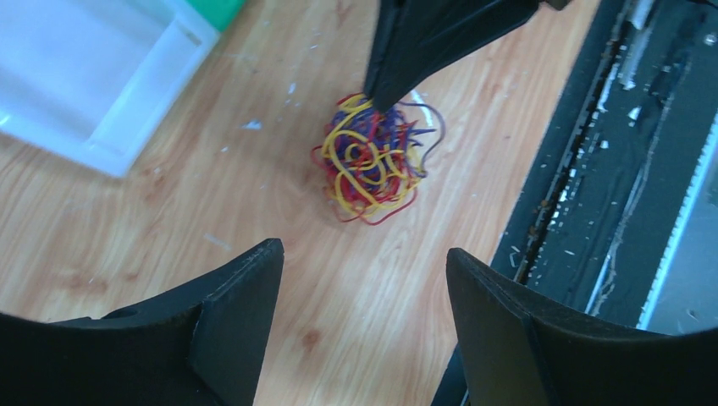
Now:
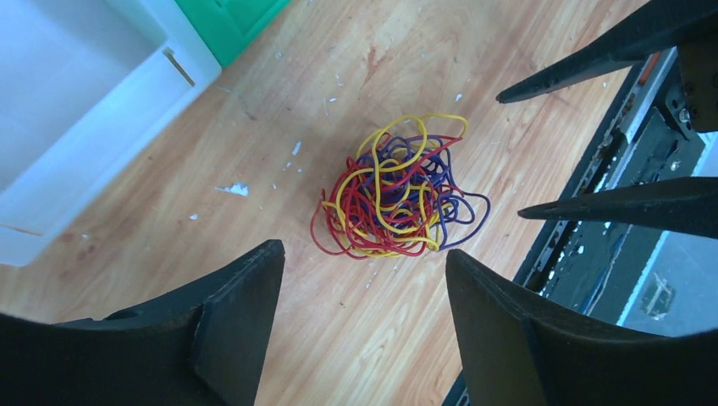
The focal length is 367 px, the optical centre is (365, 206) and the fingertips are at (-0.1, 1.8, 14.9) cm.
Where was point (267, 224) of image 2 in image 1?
[279, 148]
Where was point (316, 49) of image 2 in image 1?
[294, 12]
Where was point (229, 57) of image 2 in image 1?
[221, 23]
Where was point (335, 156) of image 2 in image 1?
[324, 88]
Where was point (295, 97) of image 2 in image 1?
[284, 50]
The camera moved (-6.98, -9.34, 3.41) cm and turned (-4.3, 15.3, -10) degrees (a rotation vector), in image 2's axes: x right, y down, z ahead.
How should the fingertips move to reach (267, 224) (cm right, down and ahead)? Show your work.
In image 1: (279, 148)
Lens distortion: small
With the camera's turn undone = (279, 148) rotated by (4.3, -15.3, 10) degrees = (180, 87)
Disparity in y = 87 − 224 = -137 px
Pixels from centre = 87 − 206 = -119 px
Depth = (focal length × move down − pixels from centre × move ahead) / disparity = (367 × (-9.34) − (-119) × 3.41) / (-137) = (-3427.78 − (-405.79)) / (-137) = -3021.99 / (-137) = 22.1 cm
Right of the camera = (x − centre x) × depth / focal length = (267 − 365) × 22.1 / 367 = -5.9 cm
Down from the camera = (y − centre y) × depth / focal length = (224 − 206) × 22.1 / 367 = 1.1 cm
From the fingertips = (right, down, depth) − fingertips = (-5.9, 1.1, 22.1) − (-0.1, 1.8, 14.9) = (-5.8, -0.7, 7.2) cm
Between the fingers? no
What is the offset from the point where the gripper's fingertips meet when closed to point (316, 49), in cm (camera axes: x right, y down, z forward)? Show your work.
In image 1: (294, 12)
Lens distortion: small
With the camera's turn undone = (294, 12) rotated by (4.3, -15.3, 10) degrees = (222, -63)
Disparity in y = -63 − 49 = -112 px
Pixels from centre = -63 − 206 = -269 px
Depth = (focal length × move down − pixels from centre × move ahead) / disparity = (367 × (-9.34) − (-269) × 3.41) / (-112) = (-3427.78 − (-917.29)) / (-112) = -2510.49 / (-112) = 22.4 cm
Right of the camera = (x − centre x) × depth / focal length = (316 − 365) × 22.4 / 367 = -3.0 cm
Down from the camera = (y − centre y) × depth / focal length = (49 − 206) × 22.4 / 367 = -9.6 cm
From the fingertips = (right, down, depth) − fingertips = (-3.0, -9.6, 22.4) − (-0.1, 1.8, 14.9) = (-2.9, -11.4, 7.5) cm
Between the fingers? no
